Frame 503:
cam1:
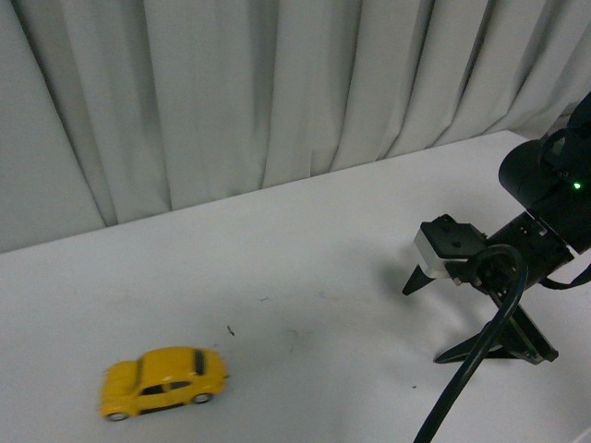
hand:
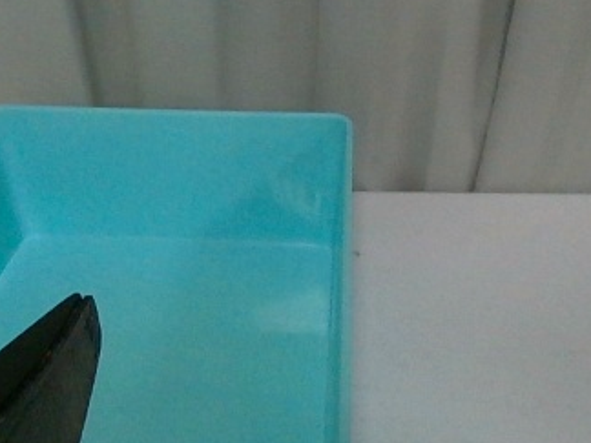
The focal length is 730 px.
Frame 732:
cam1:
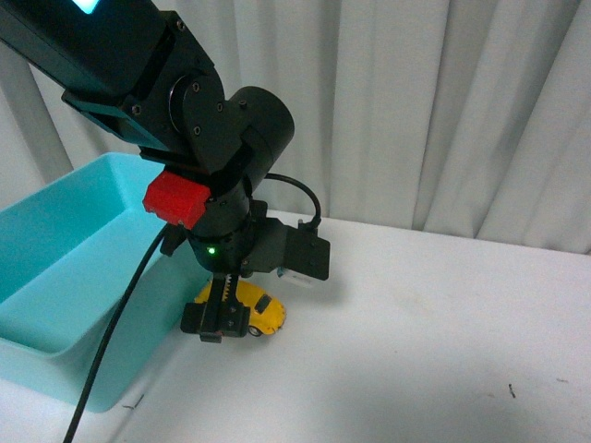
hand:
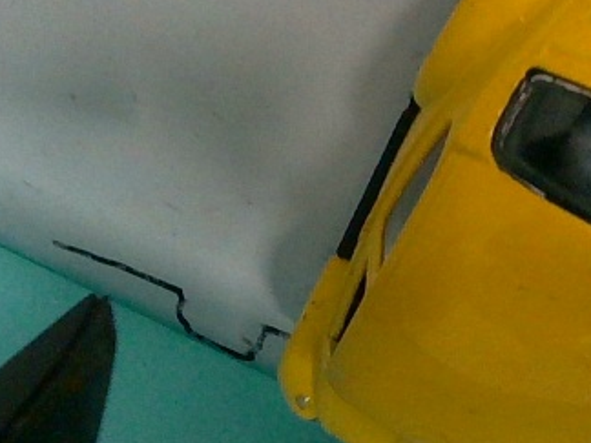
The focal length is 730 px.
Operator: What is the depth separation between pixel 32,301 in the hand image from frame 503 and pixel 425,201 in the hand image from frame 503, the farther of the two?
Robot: 0.09 meters
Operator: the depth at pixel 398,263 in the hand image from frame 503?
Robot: 0.51 meters
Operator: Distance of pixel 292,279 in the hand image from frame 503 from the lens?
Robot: 0.49 meters
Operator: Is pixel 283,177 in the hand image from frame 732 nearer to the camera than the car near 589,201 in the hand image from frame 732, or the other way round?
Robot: the car near 589,201 in the hand image from frame 732
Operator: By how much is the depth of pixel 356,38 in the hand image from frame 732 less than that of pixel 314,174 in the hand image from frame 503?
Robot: 0.37 meters
